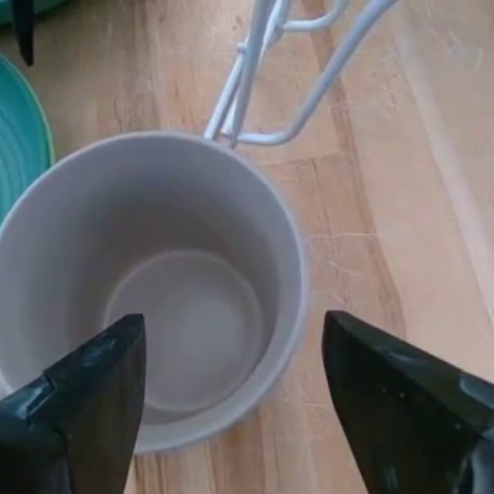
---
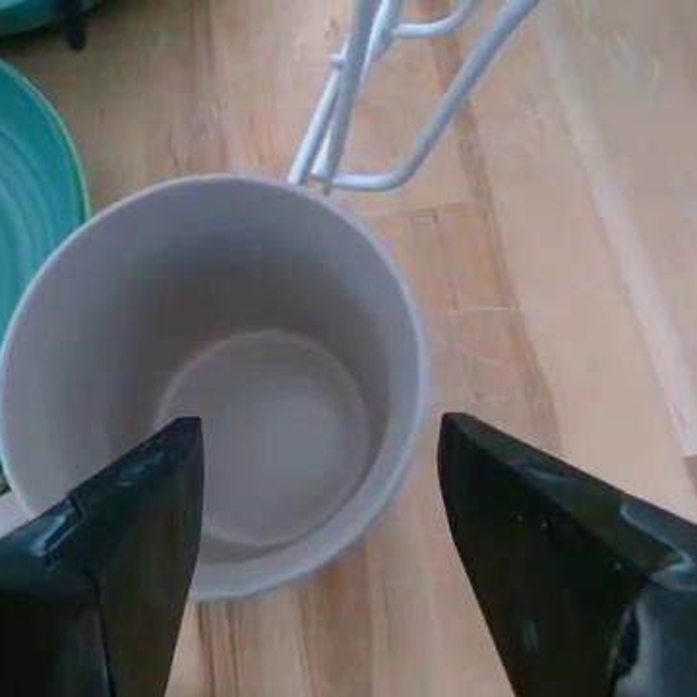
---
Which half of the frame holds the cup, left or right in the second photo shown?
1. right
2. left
2

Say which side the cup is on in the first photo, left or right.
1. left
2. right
1

